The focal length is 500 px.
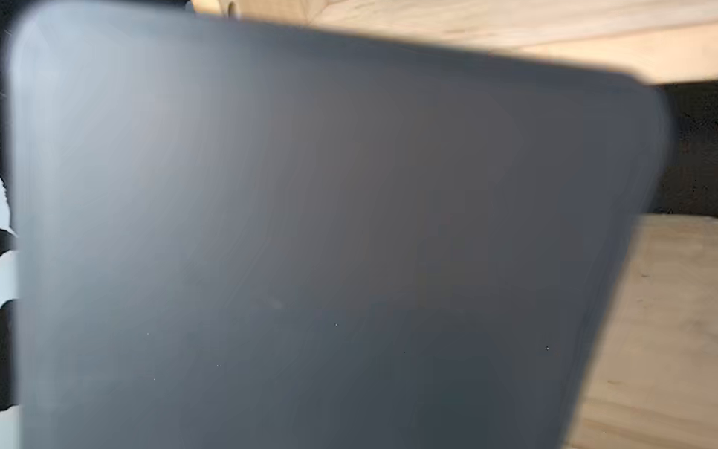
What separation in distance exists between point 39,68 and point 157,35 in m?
0.01

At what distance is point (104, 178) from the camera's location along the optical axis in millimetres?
50

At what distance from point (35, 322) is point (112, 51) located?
0.03 metres

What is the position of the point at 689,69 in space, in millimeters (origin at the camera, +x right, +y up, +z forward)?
(89, 39, 174)

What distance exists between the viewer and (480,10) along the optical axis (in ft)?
0.81

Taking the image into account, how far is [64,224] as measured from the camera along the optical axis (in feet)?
0.16

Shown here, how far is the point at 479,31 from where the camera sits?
227mm

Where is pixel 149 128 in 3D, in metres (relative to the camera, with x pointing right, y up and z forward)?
(-0.022, 0.010, 0.051)

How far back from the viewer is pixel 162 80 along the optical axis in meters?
0.05

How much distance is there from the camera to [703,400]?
1.041ft

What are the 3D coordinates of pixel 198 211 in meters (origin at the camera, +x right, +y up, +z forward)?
(-0.018, 0.001, 0.054)

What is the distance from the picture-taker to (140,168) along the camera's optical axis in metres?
0.05

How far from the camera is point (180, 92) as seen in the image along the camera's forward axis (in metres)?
0.05

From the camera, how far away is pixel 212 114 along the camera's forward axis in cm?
5.3
